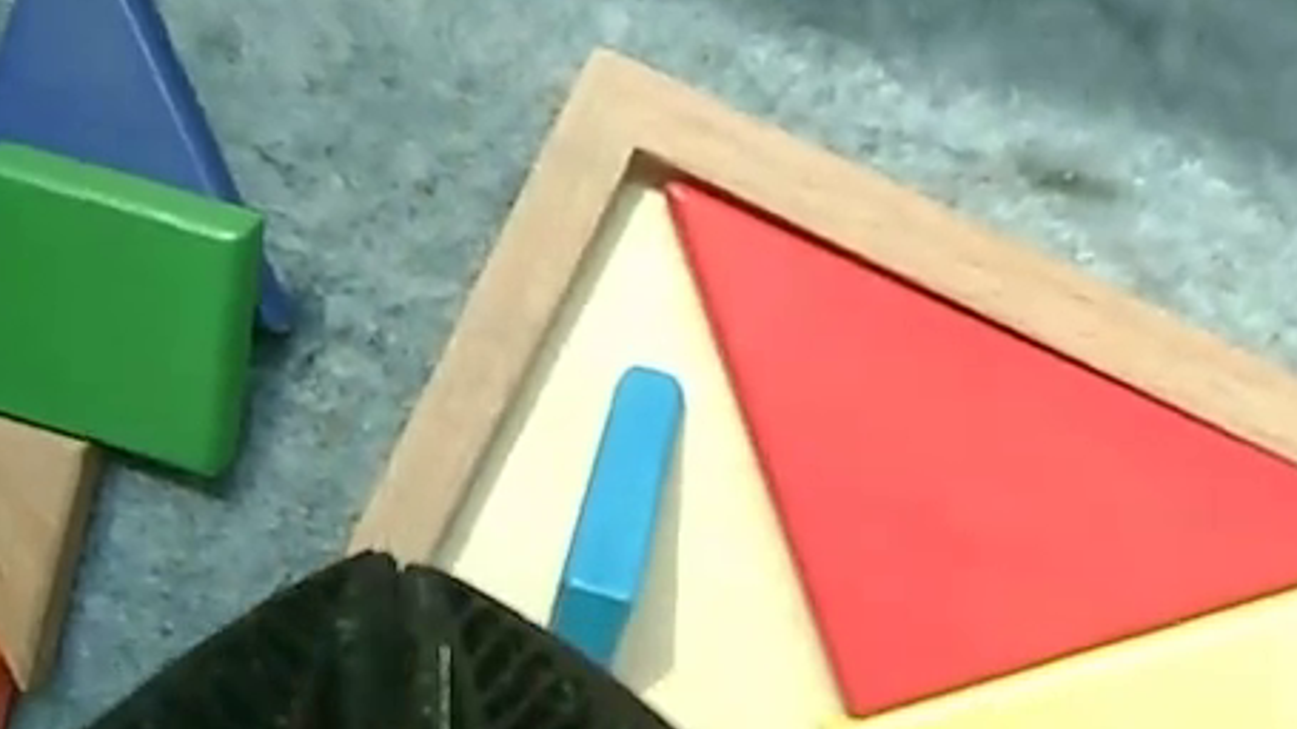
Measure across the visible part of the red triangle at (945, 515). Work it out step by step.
Actual size ≈ 4.8 cm
Endpoints: (855, 709), (1028, 341)
Size in pixels = √((1028 - 855)² + (709 - 341)²) = 407 px
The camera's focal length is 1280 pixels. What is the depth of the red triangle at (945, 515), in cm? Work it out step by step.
Distance from the camera = focal length · actual size / size in pixels = 1280 · 4.8 / 407 = 15.1 cm
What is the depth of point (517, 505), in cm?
16.4
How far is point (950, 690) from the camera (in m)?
0.152
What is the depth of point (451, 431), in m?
0.159
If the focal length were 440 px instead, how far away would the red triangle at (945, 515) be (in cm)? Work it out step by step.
Distance from the camera = focal length · actual size / size in pixels = 440 · 4.8 / 407 = 5.2 cm
